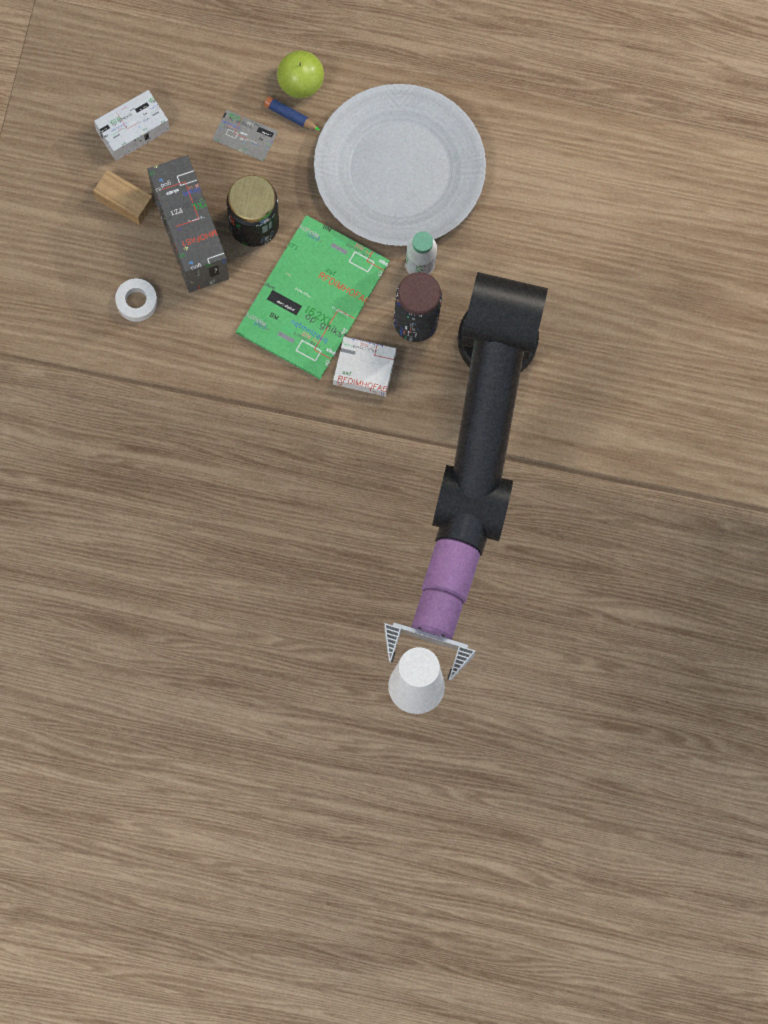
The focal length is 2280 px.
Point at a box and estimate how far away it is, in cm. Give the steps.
Position in the image: (132, 125)
Opposite edges: (103, 141), (160, 109)
Size in the image = √((160 - 103)² + (141 - 109)²) = 65 px
True size ≈ 9.8 cm
Distance from the camera = focal length · true size / size in the image = 2280 · 9.8 / 65 = 343.8 cm
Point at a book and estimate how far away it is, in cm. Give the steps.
Position in the image: (312, 297)
Opposite edges: (277, 355), (347, 237)
Size in the image = √((347 - 277)² + (355 - 237)²) = 137 px
True size ≈ 21.1 cm
Distance from the camera = focal length · true size / size in the image = 2280 · 21.1 / 137 = 351.2 cm
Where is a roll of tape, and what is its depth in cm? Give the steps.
Position in the image: (132, 288)
Opposite edges: (136, 279), (136, 321)
Size in the image = 321 - 279 = 42 px
True size ≈ 6.4 cm
Distance from the camera = focal length · true size / size in the image = 2280 · 6.4 / 42 = 347.4 cm
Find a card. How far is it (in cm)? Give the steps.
Position in the image: (245, 135)
Opposite edges: (219, 124), (270, 146)
Size in the image = √((270 - 219)² + (146 - 124)²) = 56 px
True size ≈ 8.4 cm
Distance from the camera = focal length · true size / size in the image = 2280 · 8.4 / 56 = 342.0 cm
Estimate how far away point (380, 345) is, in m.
3.37
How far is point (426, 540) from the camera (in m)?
4.04
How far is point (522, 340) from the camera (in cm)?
307.5
